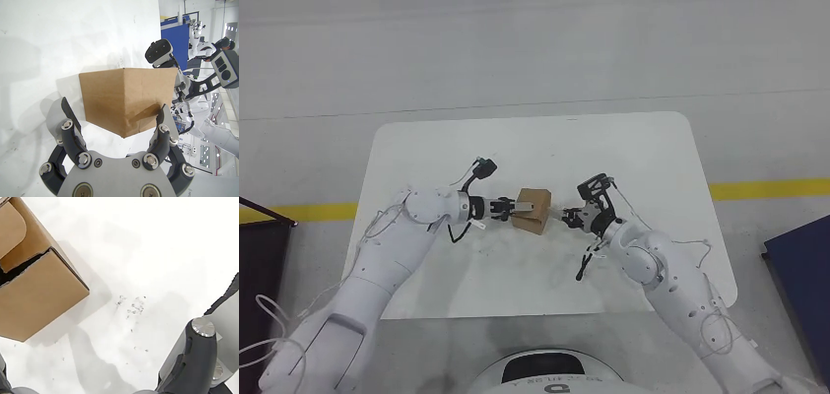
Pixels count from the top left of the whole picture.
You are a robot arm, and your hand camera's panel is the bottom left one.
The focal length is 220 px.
The scene depth at the spot at (79, 314) is 20.4 cm.
From where the picture was taken, the carton near (31, 294) is about 16.4 cm away.
The distance between the camera and the spot at (69, 292) comes out to 18.9 cm.
